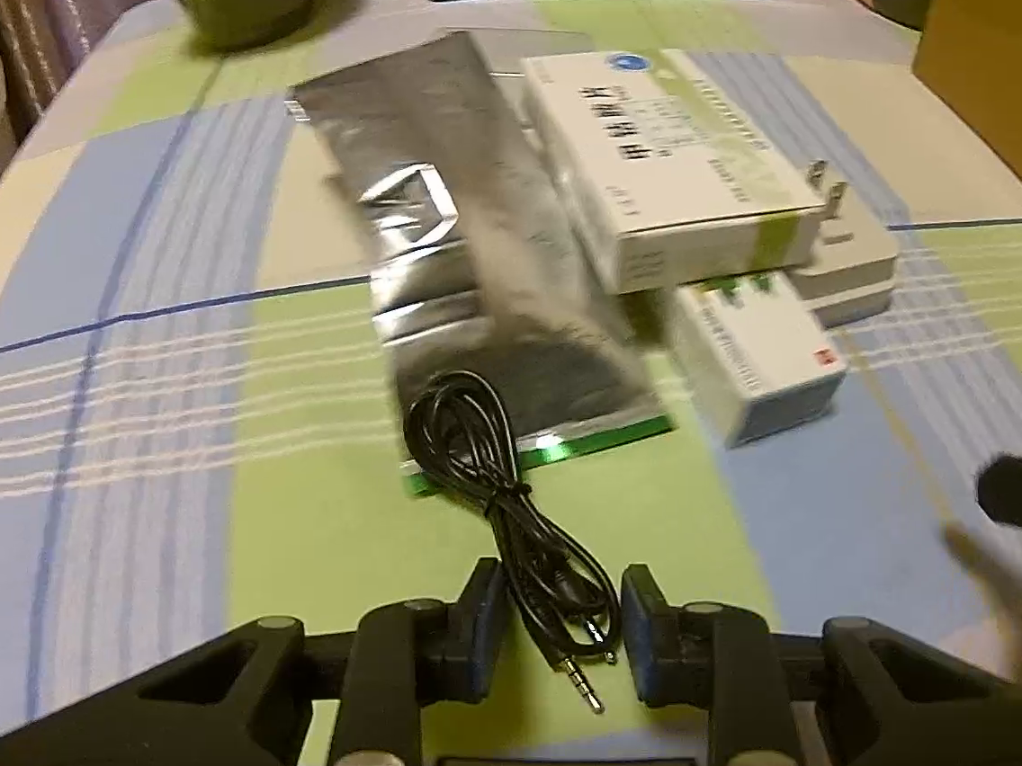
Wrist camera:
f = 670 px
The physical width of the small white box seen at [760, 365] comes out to 4.7 cm.
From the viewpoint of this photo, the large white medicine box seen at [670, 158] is 20.2 cm away.
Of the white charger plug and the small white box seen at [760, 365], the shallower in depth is the small white box.
